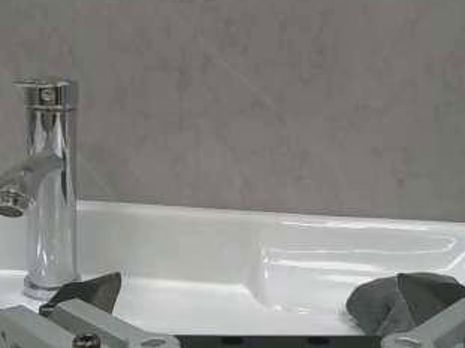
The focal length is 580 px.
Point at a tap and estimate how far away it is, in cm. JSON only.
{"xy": [38, 187], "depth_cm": 42.0}
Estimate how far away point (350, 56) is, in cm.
55.8
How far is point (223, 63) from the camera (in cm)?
55.7
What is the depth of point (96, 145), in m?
0.565
